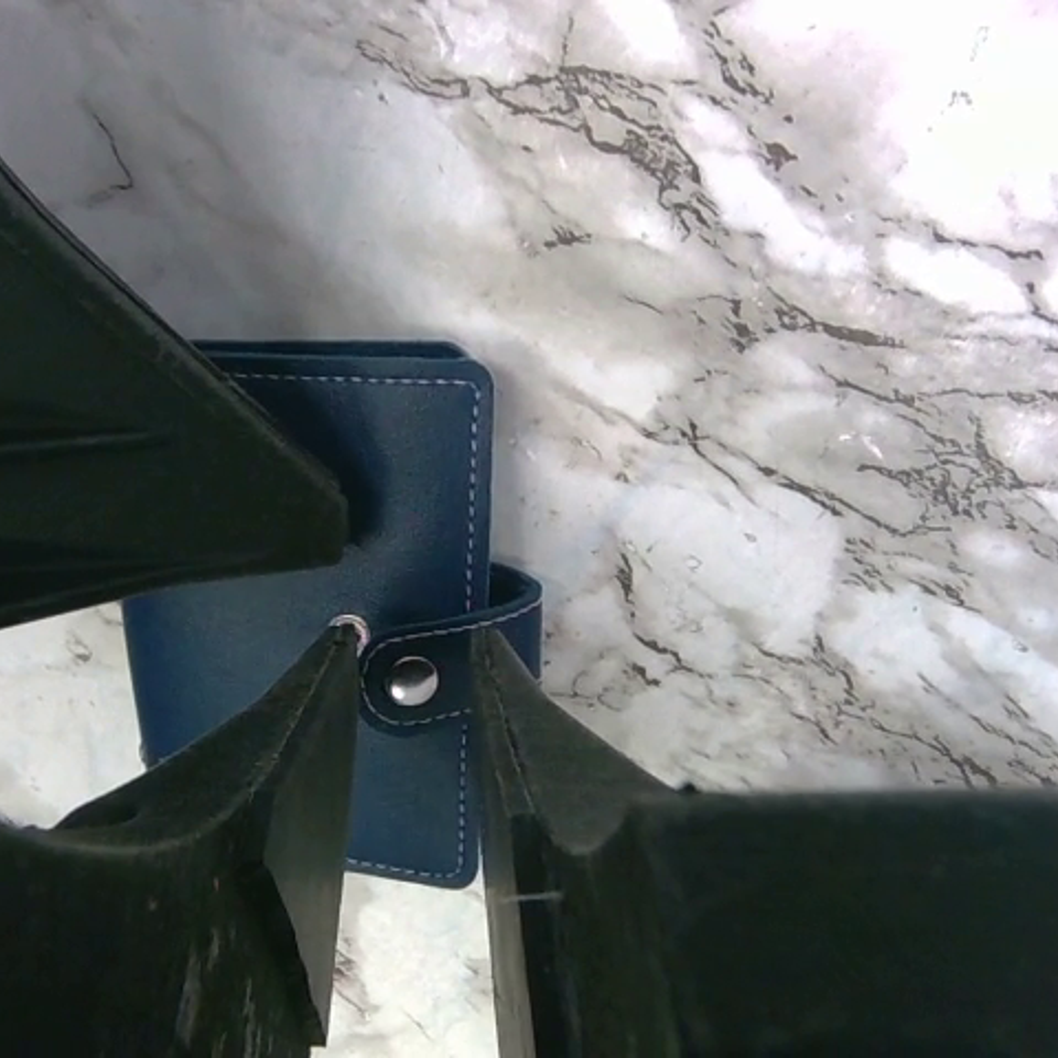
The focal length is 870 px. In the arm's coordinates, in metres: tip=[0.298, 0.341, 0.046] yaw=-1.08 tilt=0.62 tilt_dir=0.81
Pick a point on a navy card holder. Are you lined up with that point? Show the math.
Navy card holder: pixel (393, 417)
Spot straight below the gripper: (419, 639)
Gap right in the picture ≈ -0.006 m
Gap up in the picture ≈ 0.038 m
Picture right, in the arm's axes = (cos(yaw), sin(yaw)) = (cos(-1.08), sin(-1.08)) = (0.471, -0.882)
Picture up, in the arm's axes = (-sin(yaw), cos(yaw)) = (0.882, 0.471)
Move = gap right × picture right + gap up × picture up = -0.006 × (0.471, -0.882) + 0.038 × (0.882, 0.471) = (0.031, 0.023) m
Goal = tip + move = (0.298, 0.341) + (0.031, 0.023) = (0.329, 0.364) m
Length of the move = √(0.031² + 0.023²) = 0.039 m
Lined up (within 0.02 m)? 0.039 ≥ 0.02, so no
